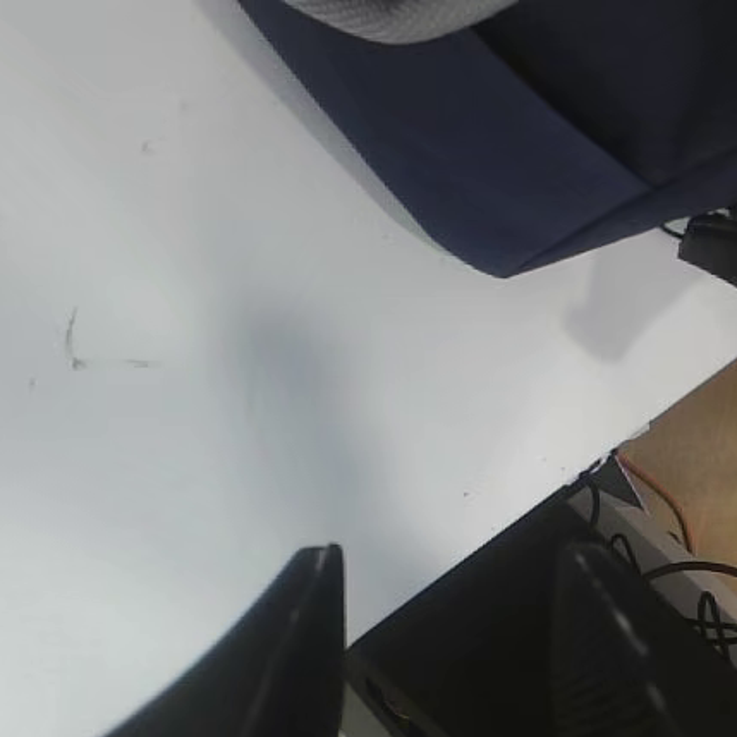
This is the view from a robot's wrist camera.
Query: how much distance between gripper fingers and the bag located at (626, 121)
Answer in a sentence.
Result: The Euclidean distance from the gripper fingertips to the bag located at (626, 121) is 146 millimeters.
